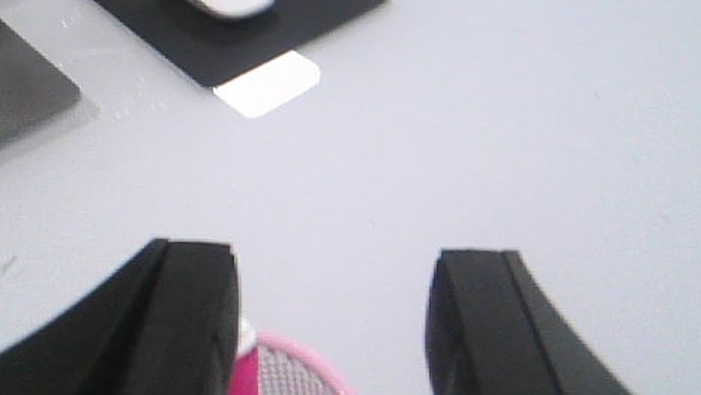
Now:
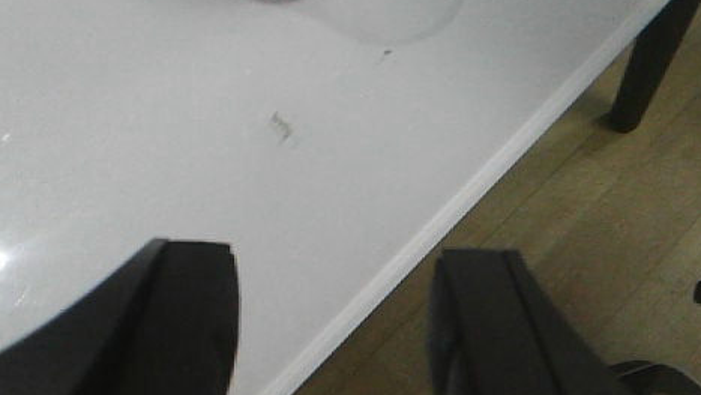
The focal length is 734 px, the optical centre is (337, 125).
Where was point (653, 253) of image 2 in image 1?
out of view
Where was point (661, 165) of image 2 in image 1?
out of view
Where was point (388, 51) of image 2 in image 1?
out of view
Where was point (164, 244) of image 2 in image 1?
on the gripper
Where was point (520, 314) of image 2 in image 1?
on the gripper
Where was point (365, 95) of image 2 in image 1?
out of view
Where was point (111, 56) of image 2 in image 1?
out of view
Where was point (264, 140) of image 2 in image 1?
out of view
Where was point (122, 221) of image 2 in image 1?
out of view
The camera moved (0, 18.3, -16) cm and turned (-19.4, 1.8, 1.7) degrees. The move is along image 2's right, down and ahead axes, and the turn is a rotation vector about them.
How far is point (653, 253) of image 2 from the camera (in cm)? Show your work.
Same point in image 1: out of view, so can't triangulate
Estimated depth ≈ 105.8 cm
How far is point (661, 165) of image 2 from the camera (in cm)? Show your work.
Same point in image 1: out of view, so can't triangulate
Estimated depth ≈ 112.5 cm
